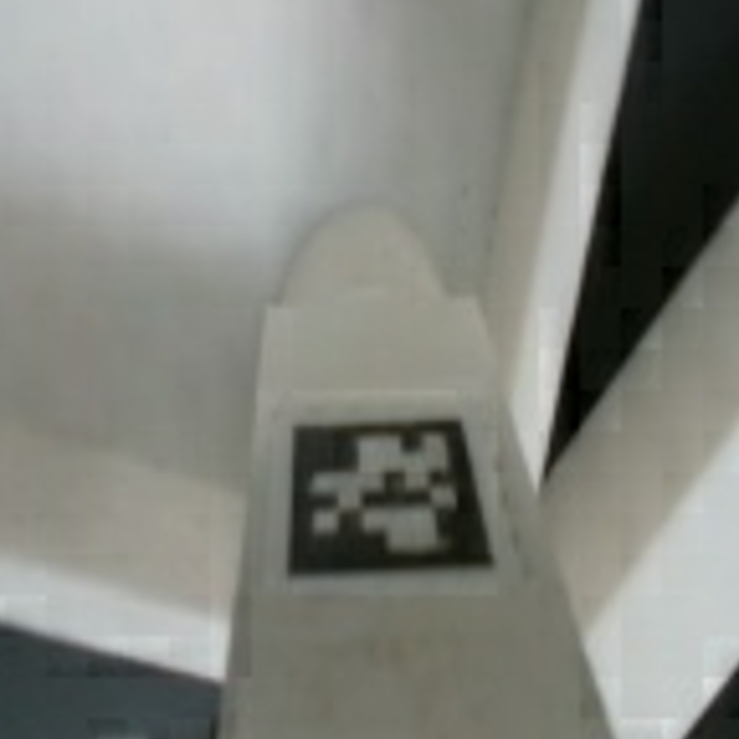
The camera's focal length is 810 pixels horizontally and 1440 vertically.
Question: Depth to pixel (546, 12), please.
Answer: 13.4 cm

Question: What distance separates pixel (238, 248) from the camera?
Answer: 14.5 cm

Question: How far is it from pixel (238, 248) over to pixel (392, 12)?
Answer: 3.6 cm

